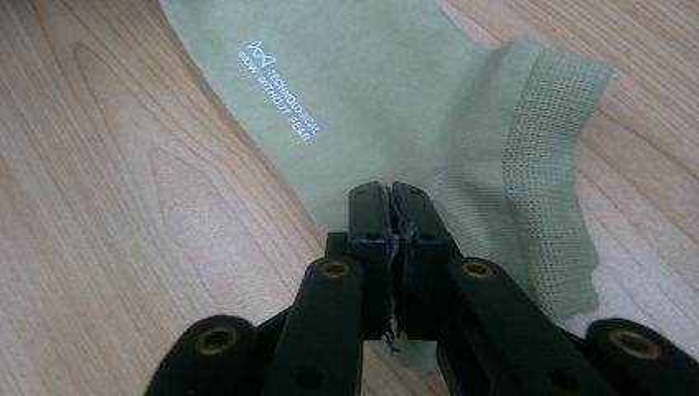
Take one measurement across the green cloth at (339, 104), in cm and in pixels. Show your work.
Real size: about 13.2 cm
Endpoints: (188, 50), (573, 188)
Size in the image = sqrt((573 - 188)^2 + (188 - 50)^2) = 409 px
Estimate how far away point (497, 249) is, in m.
0.087
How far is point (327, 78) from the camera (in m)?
0.109
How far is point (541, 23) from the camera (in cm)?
12.4
